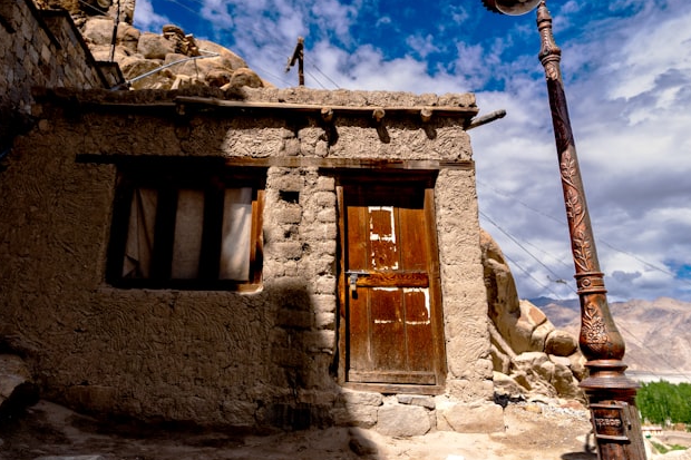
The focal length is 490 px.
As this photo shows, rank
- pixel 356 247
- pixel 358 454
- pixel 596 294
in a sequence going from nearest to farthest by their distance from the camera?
pixel 596 294 → pixel 358 454 → pixel 356 247

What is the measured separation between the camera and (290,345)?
484 centimetres

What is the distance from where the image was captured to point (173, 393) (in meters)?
4.59

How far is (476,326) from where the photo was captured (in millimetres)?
5121

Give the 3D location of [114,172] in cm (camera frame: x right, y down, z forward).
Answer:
(-250, -63, 496)

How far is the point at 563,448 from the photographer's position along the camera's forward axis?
4.70 meters

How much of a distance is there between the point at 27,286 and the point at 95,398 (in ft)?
4.32

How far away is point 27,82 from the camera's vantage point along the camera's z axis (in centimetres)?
539

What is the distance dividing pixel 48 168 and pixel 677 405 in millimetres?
18105

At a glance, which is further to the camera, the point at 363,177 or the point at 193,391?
the point at 363,177

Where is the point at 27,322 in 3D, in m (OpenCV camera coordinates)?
(-3.17, 0.92, 4.51)

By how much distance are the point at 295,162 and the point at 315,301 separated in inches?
59.9

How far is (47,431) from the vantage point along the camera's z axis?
13.1 feet

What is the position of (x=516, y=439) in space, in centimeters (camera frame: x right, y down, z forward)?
(150, 188, 483)

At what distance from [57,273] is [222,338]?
1.82m

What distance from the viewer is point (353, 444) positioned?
456 centimetres

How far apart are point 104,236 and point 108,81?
417cm

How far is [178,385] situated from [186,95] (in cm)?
304

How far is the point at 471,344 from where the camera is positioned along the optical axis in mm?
5116

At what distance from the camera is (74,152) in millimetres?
4951

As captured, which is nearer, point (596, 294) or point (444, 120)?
point (596, 294)

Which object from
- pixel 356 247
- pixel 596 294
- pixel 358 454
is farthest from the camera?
pixel 356 247
